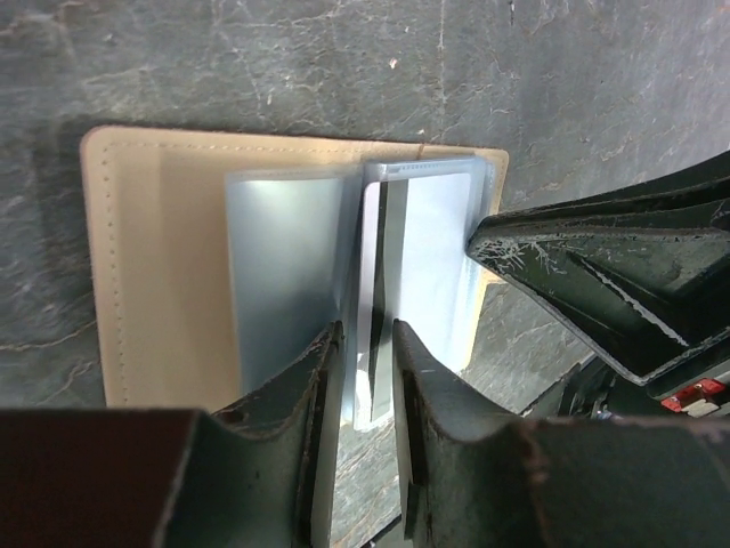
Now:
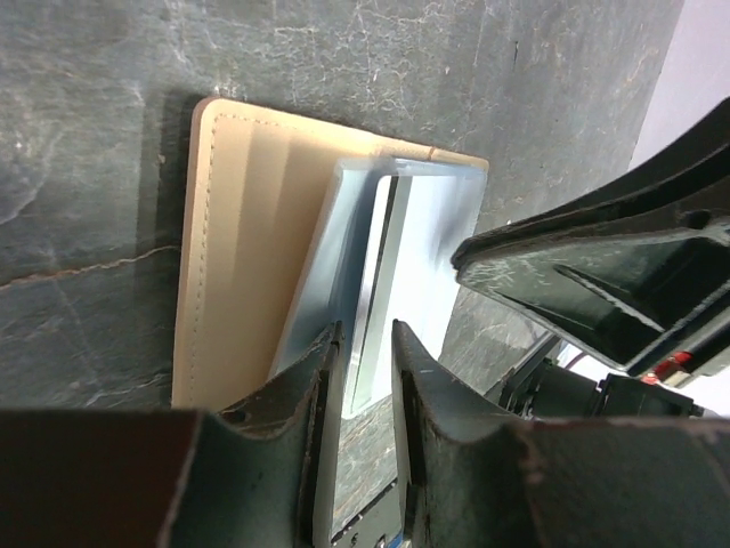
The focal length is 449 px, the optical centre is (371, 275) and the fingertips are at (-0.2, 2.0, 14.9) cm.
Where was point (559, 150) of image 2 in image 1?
[612, 115]
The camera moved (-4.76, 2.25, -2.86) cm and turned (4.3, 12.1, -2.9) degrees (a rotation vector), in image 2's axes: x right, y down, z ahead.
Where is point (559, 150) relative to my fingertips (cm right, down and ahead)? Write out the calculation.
Match in image 1: (612, 115)
Lens distortion: small
Without the rotation = (612, 115) rotated by (-4.3, -12.1, 2.9) degrees = (503, 172)
Disparity in x = 503 - 559 = -56 px
Pixels from centre = 503 - 371 = 132 px
Depth = (focal length * move right - pixels from centre * move ahead) / disparity = (449 * (-4.76) - 132 * (-2.86)) / (-56) = (-2137.24 - (-377.52)) / (-56) = -1759.72 / (-56) = 31.4 cm
Right of the camera = (x - centre x) * depth / focal length = (559 - 371) * 31.4 / 449 = 13.1 cm
Down from the camera = (y - centre y) * depth / focal length = (150 - 275) * 31.4 / 449 = -8.7 cm
Offset = (right, down, depth) - fingertips = (13.1, -8.7, 31.4) - (-0.2, 2.0, 14.9) = (13.3, -10.7, 16.5) cm
Between the fingers? no
